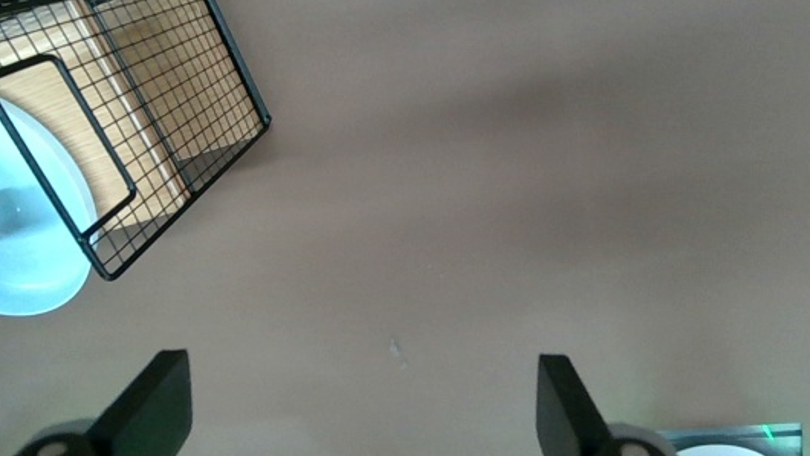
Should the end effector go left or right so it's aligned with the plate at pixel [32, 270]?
Left, no doubt.
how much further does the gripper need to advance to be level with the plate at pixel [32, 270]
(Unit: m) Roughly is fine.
0.28 metres forward.
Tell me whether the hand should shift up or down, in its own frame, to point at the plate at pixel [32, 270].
You'd move down.
